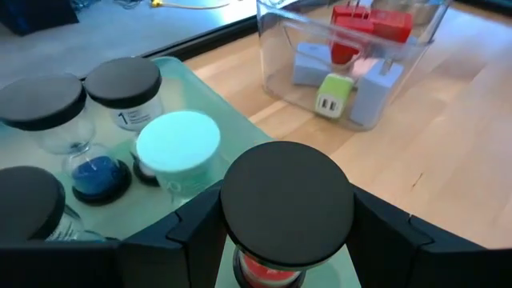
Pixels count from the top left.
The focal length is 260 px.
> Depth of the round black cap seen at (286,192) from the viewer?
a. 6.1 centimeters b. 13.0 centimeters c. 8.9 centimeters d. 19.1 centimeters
c
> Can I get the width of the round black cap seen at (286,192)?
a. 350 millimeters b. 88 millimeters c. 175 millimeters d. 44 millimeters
d
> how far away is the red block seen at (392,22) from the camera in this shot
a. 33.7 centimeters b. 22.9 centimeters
a
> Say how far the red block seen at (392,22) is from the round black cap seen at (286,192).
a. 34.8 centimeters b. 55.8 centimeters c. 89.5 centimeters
a
